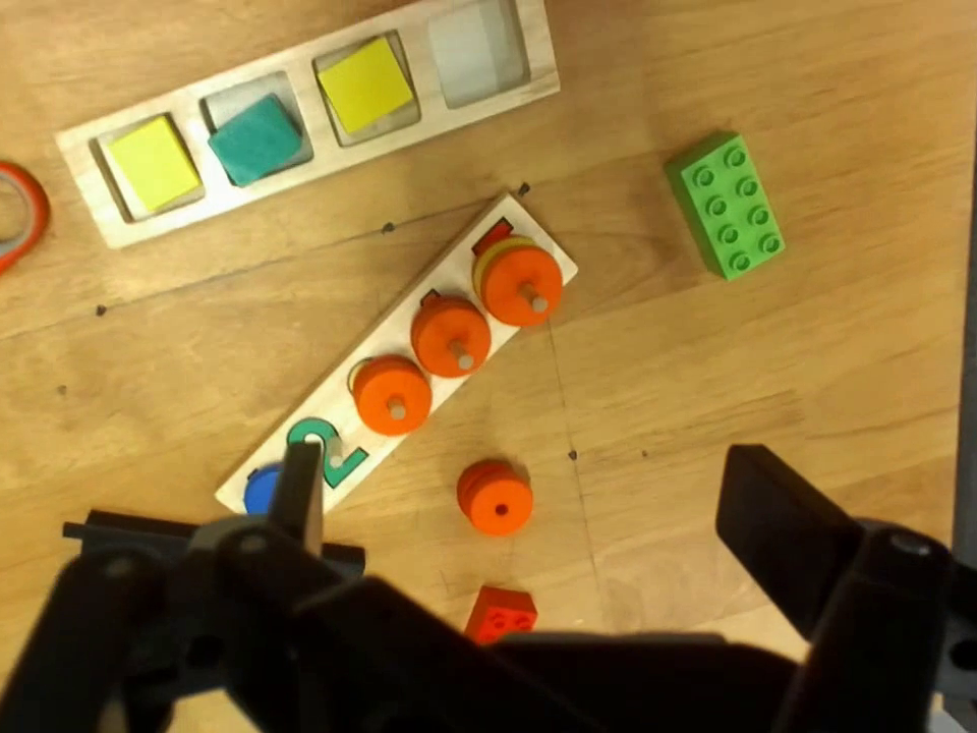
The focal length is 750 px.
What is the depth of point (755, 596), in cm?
47.6
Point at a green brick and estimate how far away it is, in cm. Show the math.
Location: (726, 206)
Endpoints: (698, 142), (754, 268)
Size in the image = √((754 − 698)² + (268 − 142)²) = 138 px
Real size ≈ 6.7 cm
Distance from the camera = focal length × real size / size in the image = 750 × 6.7 / 138 = 36.4 cm
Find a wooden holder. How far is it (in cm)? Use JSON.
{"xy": [396, 331], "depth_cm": 36.7}
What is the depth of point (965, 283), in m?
0.406
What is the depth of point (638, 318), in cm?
39.3
